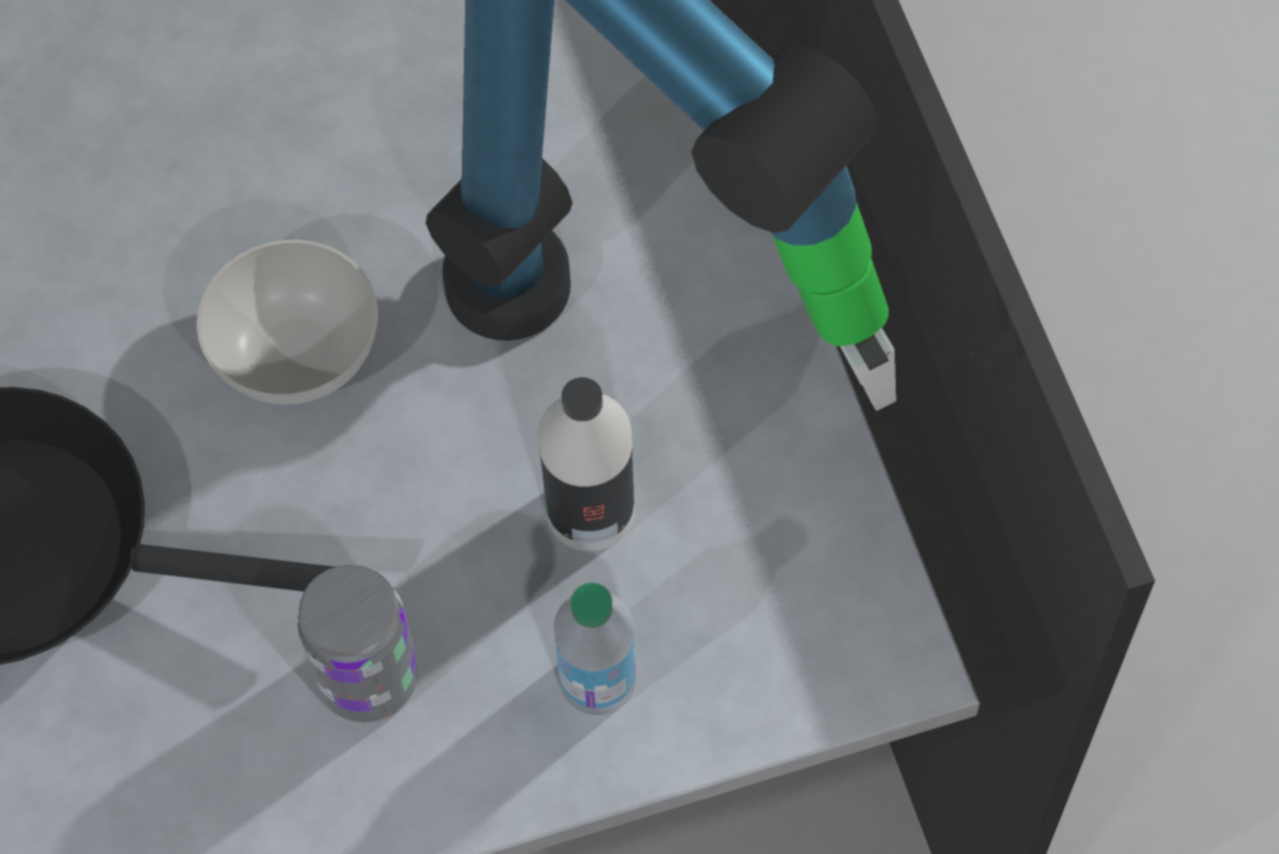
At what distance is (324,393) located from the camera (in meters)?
2.073

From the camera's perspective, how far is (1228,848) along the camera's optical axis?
2.843 meters

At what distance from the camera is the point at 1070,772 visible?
86.57 inches

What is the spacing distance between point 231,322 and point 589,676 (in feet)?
1.479

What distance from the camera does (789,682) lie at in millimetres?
2005

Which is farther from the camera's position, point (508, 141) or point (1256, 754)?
point (1256, 754)

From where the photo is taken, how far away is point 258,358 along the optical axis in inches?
84.08

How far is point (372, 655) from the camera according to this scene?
1.890 meters

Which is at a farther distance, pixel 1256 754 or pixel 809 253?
pixel 1256 754

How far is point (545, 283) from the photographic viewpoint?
2128 millimetres

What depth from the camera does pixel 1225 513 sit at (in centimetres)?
302.5

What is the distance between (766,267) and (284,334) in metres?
0.402

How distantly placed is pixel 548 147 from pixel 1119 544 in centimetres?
64.4

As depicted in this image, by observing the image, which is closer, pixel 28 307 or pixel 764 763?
pixel 764 763

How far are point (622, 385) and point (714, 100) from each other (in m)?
0.548

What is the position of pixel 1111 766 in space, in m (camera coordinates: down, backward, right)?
(0.375, -2.888, 0.521)

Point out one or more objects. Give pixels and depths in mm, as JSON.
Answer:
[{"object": "jar", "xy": [358, 643], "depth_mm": 1882}, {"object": "bowl", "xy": [288, 321], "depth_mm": 2152}]

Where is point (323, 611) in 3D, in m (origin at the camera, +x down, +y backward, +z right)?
(0.133, -1.894, -0.229)
